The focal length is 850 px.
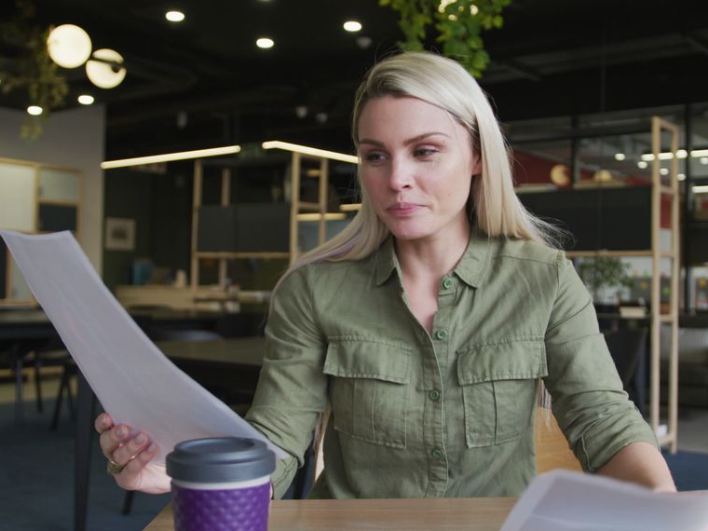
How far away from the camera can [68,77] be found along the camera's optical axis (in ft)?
28.5

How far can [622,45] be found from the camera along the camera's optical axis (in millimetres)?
8064

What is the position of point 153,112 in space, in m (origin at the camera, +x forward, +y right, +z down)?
(11.69, -2.71, -2.08)

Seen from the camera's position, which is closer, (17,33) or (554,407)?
(554,407)

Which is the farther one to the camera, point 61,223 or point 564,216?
point 61,223

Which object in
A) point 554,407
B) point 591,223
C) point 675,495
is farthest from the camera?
point 591,223

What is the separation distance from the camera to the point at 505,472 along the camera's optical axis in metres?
1.51

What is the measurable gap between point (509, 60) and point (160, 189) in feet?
29.9

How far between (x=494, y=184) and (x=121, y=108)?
1141cm

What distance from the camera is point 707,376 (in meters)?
7.75

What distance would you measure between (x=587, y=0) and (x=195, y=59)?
4.35m

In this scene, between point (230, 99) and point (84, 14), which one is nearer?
point (84, 14)

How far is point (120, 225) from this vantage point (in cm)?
1511

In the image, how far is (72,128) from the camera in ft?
37.8

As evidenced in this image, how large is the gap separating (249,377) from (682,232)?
685cm

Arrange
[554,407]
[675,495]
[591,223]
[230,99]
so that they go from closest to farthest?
[675,495] < [554,407] < [591,223] < [230,99]

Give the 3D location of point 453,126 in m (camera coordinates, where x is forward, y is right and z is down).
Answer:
(1.44, 0.17, -0.24)

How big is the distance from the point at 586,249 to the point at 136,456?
5747 millimetres

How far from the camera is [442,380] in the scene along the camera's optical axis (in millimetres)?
1464

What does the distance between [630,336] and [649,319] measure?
1385mm

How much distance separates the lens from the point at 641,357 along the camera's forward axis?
5582 mm

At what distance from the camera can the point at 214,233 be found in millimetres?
9158

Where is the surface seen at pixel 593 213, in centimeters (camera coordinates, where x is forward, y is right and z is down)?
(646, 185, -40)
